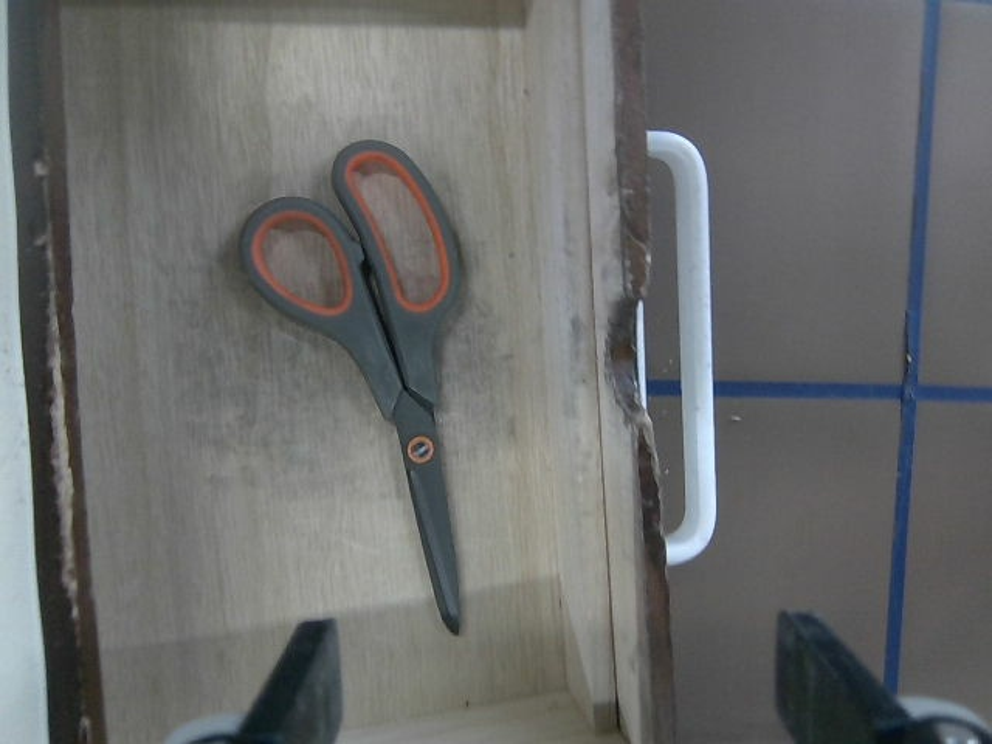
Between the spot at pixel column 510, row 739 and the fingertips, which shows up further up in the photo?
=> In the photo, the fingertips appear further up.
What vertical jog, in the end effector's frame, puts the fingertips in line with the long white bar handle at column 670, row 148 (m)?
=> Approximately 0.129 m up.
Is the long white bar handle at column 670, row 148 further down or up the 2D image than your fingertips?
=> The long white bar handle at column 670, row 148 is further up in the 2D image.
